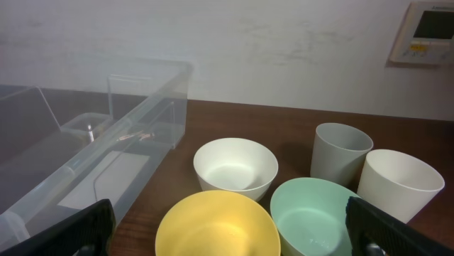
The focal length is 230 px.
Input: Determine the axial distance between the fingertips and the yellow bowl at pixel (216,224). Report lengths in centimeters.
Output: Close to 13.3 centimeters.
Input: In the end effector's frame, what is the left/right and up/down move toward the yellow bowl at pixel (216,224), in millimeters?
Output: The gripper should go 11 millimeters to the left and 152 millimeters down.
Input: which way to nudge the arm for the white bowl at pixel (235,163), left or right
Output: Right, no doubt.
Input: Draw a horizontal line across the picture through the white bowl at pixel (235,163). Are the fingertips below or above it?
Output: The fingertips appear below the white bowl at pixel (235,163) in the picture.
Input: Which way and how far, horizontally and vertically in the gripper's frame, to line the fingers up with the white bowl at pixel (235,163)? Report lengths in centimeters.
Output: The sideways and vertical offset from the gripper's axis to the white bowl at pixel (235,163) is 1.6 centimeters to the right and 14.2 centimeters down.
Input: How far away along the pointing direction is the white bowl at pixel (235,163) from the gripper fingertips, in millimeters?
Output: That'd be 249 millimeters.
